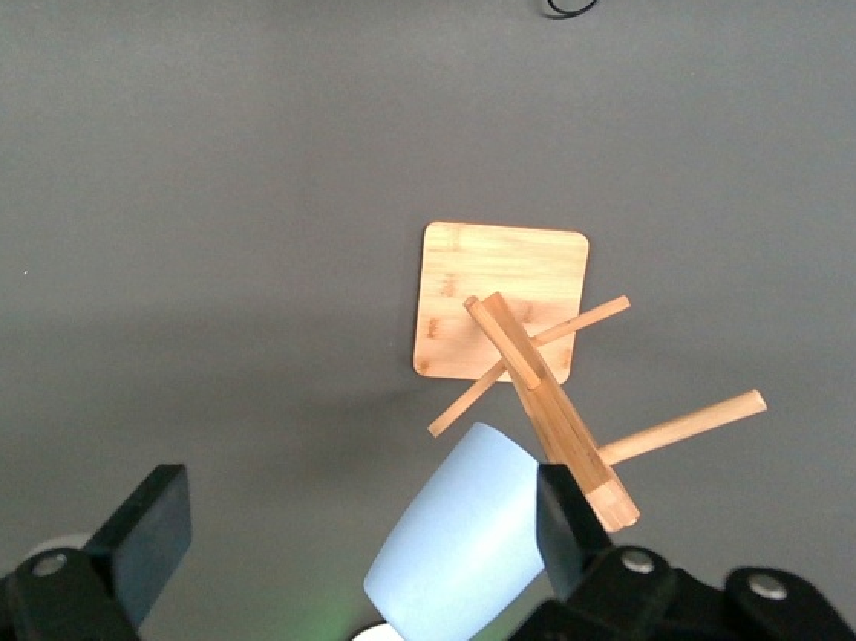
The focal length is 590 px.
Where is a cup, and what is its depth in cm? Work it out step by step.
Position in the image: (472, 549)
Edges: (410, 503), (523, 590)
Span in pixels = √((523 − 410)² + (590 − 503)²) = 143 px
True span ≈ 7.0 cm
Distance = focal length × true span ÷ span in pixels = 590 × 7.0 ÷ 143 = 28.9 cm
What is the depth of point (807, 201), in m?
0.573
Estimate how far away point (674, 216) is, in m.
0.578
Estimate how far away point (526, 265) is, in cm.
58.0
